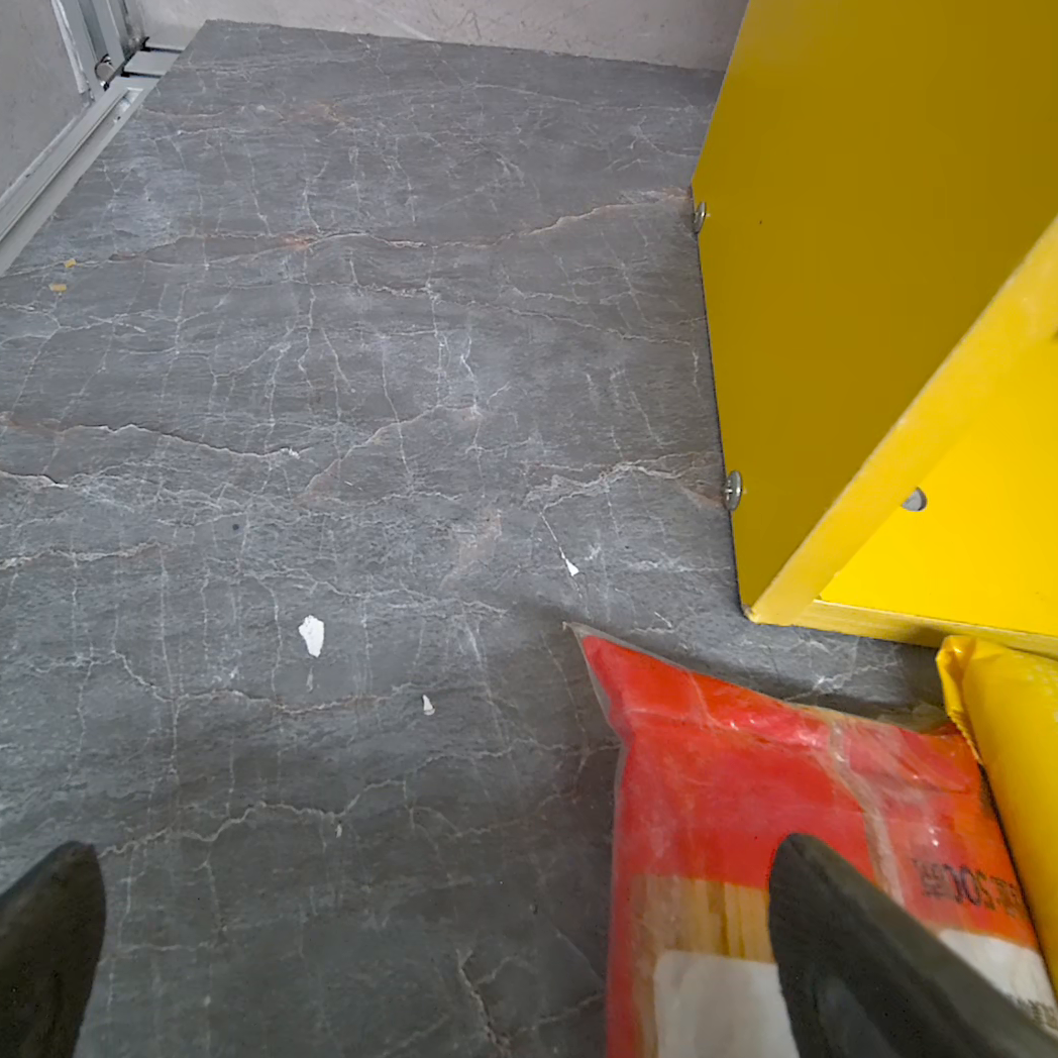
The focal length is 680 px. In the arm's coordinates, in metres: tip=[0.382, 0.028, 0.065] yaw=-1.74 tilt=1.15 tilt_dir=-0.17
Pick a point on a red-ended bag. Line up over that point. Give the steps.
Red-ended bag: at (779, 800)
Going straight down, the gripper lands at: (430, 961)
Gap right in the image: about 0.063 m
Gap up in the image: about 0.019 m
Image right, in the arm's axes = (cos(yaw), sin(yaw)) = (cos(-1.74), sin(-1.74)) = (-0.168, -0.986)
Image up, in the arm's axes = (-sin(yaw), cos(yaw)) = (0.986, -0.168)
Move = gap right * image right + gap up * image up = 0.063 * (-0.168, -0.986) + 0.019 * (0.986, -0.168) = (0.008, -0.065) m
Goal = tip + move = (0.382, 0.028) + (0.008, -0.065) = (0.390, -0.037) m
Distance to move = sqrt(0.008^2 + (-0.065)^2) = 0.065 m
Already lined up (within 0.02 m)? 0.065 >= 0.02, so no
